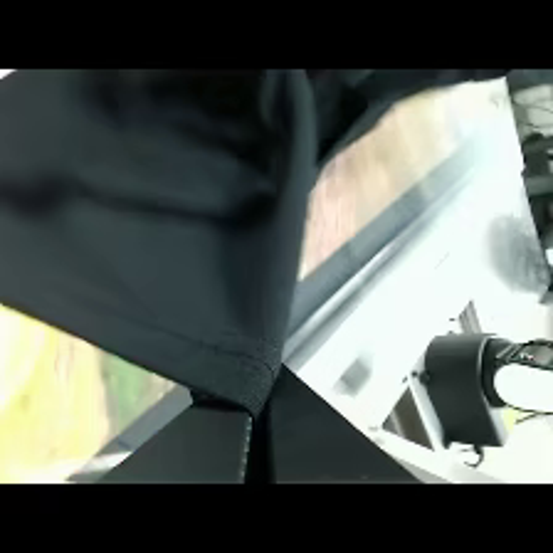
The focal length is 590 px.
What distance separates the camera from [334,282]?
0.678 metres

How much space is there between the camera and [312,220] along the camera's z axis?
65.1 cm

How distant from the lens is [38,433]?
0.424 metres

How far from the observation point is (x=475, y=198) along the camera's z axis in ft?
3.112

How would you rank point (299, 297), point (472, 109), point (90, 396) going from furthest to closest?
point (472, 109) > point (299, 297) > point (90, 396)

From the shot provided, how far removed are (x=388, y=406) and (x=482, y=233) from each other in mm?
421

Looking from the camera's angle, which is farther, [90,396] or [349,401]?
[349,401]

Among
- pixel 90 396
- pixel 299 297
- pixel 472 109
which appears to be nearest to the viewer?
pixel 90 396

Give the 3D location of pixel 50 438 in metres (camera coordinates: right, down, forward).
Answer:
(-0.150, 0.111, 0.430)

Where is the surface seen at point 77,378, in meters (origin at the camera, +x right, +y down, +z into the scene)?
(-0.136, 0.070, 0.447)

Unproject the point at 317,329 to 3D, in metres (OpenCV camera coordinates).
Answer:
(0.065, 0.048, 0.653)

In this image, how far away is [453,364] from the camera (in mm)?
720

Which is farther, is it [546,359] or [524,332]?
[524,332]

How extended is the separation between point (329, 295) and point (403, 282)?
0.471ft

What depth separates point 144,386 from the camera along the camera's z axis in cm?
49.1

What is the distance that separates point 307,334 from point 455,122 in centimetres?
47.9

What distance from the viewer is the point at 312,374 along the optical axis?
61.5 centimetres

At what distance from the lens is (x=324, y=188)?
26.21 inches

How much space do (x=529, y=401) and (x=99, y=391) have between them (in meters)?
0.483

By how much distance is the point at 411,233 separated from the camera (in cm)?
81.0

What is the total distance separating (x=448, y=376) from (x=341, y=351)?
15.9 cm

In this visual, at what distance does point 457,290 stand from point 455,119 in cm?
26.6

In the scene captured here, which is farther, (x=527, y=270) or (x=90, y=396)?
(x=527, y=270)
